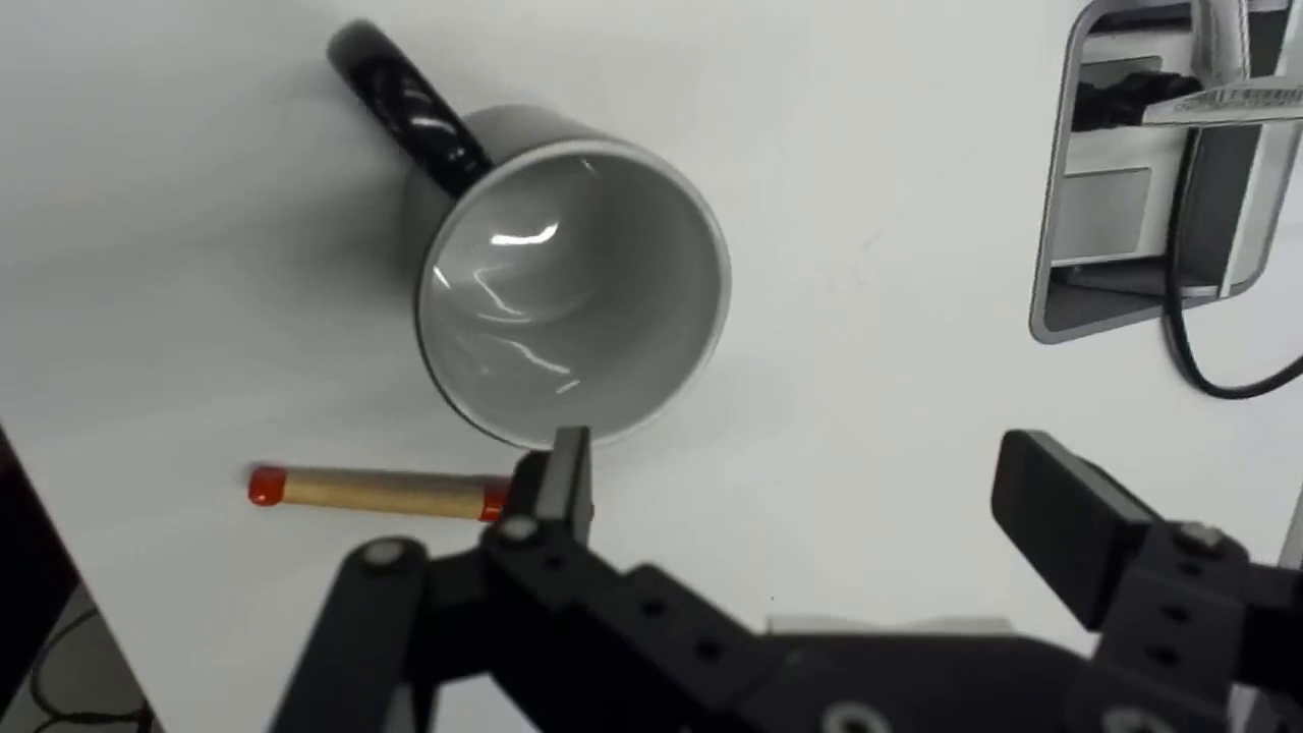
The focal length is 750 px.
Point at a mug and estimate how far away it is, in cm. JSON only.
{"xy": [563, 235], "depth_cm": 28.0}
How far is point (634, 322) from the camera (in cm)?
24.8
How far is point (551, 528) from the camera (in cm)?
11.7
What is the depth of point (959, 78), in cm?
31.4
